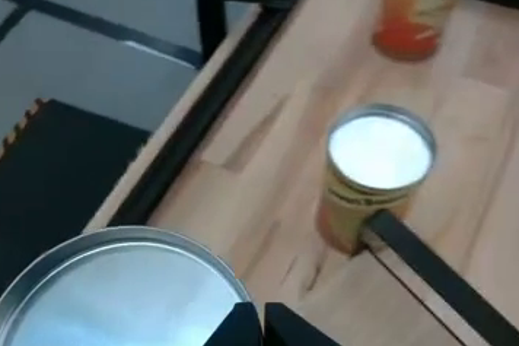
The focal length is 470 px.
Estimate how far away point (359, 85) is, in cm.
43.9
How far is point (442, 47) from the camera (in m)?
0.448
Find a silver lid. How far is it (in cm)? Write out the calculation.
Position in the image: (381, 140)
Edge pixels: (328, 147), (433, 147)
Size in the image = 433 - 328 = 105 px
Physical size ≈ 6.5 cm
Distance = focal length * physical size / size in the image = 470 * 6.5 / 105 = 29.1 cm
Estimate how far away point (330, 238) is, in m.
0.366
